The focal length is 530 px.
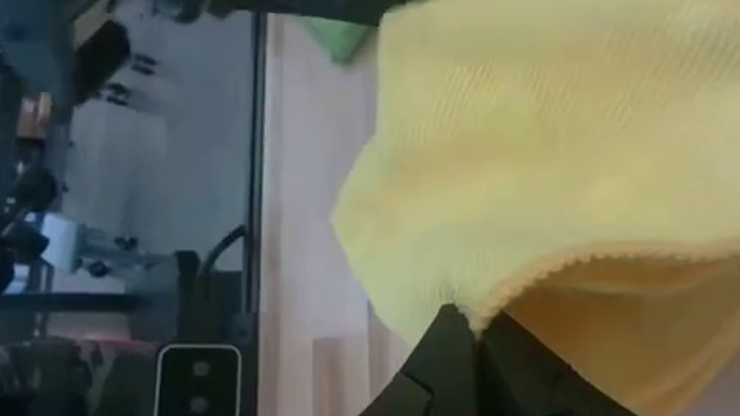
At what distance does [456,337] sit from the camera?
0.086m

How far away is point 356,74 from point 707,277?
0.199 metres

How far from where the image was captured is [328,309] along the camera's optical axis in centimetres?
25.7

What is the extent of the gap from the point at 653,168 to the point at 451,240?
47mm

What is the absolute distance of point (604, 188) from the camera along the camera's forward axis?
0.112m

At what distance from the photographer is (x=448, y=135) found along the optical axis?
0.398 feet

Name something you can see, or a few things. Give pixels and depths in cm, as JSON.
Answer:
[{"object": "yellow towel", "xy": [620, 132], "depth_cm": 11.4}]

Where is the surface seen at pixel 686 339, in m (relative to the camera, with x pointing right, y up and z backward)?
(0.069, -0.029, -0.110)

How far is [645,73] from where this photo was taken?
0.370 feet

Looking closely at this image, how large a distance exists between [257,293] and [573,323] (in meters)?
0.232

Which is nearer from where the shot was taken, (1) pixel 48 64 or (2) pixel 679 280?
(2) pixel 679 280

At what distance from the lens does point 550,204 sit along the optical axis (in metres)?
0.110

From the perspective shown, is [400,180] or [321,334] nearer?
[400,180]

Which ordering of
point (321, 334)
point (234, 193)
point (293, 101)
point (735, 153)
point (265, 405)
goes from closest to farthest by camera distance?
point (735, 153) → point (321, 334) → point (265, 405) → point (293, 101) → point (234, 193)

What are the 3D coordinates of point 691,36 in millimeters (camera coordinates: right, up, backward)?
(67, 36, -108)

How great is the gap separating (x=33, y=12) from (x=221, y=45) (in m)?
0.305

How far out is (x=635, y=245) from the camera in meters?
0.102

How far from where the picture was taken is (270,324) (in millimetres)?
296
